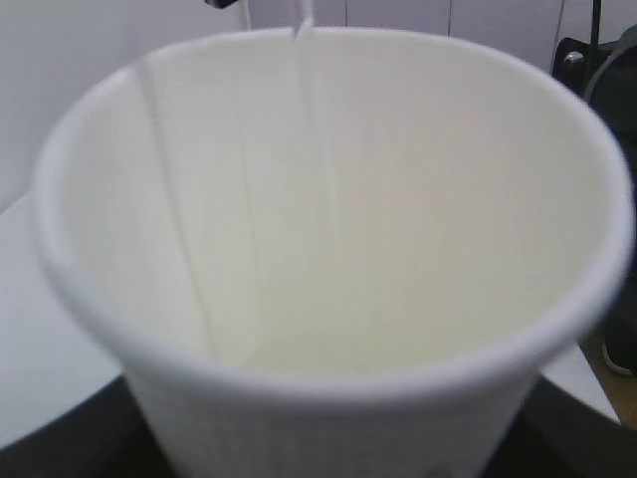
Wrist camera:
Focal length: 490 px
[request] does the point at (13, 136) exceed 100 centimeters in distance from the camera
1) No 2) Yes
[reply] 1
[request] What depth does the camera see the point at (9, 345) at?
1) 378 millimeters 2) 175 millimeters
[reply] 1
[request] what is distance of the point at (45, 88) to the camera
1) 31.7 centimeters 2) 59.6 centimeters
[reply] 2
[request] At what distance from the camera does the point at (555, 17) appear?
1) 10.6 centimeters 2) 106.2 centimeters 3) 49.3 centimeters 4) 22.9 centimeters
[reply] 2
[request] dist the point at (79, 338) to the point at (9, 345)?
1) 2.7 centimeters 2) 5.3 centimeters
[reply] 2
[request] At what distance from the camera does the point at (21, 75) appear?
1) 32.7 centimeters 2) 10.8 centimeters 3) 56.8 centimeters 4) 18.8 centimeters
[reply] 3
